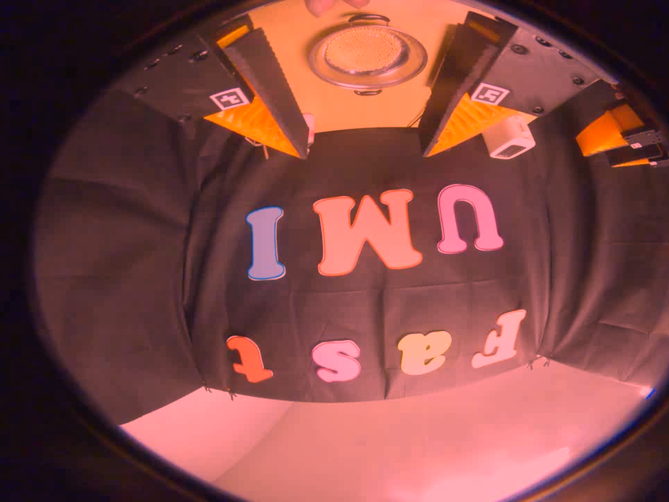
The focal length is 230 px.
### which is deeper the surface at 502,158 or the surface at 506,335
surface at 506,335

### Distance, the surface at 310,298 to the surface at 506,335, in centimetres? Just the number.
91.9

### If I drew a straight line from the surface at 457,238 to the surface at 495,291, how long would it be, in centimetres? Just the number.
30.5

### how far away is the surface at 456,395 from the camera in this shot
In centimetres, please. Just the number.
101.9

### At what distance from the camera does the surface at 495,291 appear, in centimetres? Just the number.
70.8

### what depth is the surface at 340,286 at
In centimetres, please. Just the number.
83.8

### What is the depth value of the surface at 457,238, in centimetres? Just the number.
74.9

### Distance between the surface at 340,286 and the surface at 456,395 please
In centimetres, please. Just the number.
122.7

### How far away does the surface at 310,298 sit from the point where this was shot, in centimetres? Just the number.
85.6

